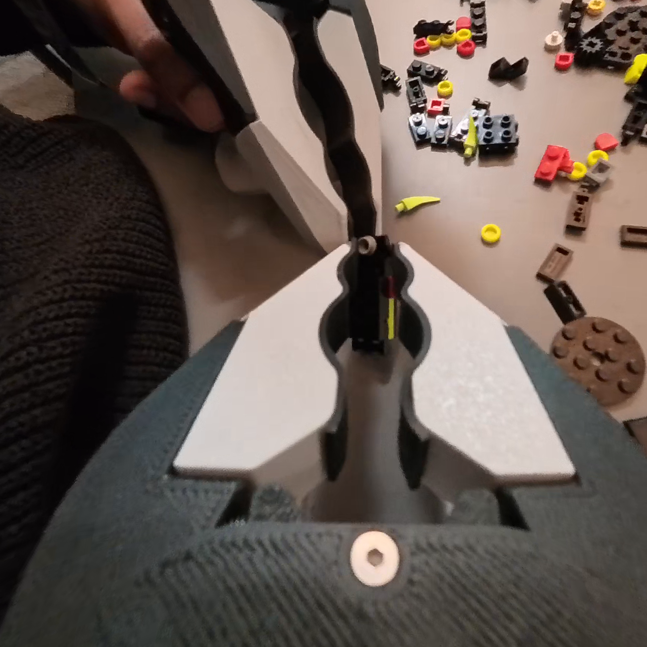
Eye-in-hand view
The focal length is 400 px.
Of the spot at pixel (x=191, y=165) and the spot at pixel (x=167, y=498), the more distant from the viewpoint is the spot at pixel (x=191, y=165).
Of the spot at pixel (x=507, y=591) and the spot at pixel (x=131, y=26), the one sitting further away is the spot at pixel (x=131, y=26).
The spot at pixel (x=114, y=121) is at a depth of 256mm.
The spot at pixel (x=512, y=44) sits 183mm from the camera.
Seen from the camera, the spot at pixel (x=190, y=134) lies at a depth of 231mm.
